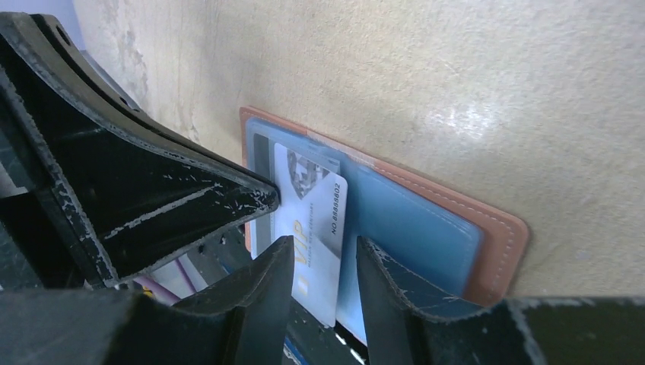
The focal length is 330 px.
[INFO] the card holder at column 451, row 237 left-right relation to gripper: right
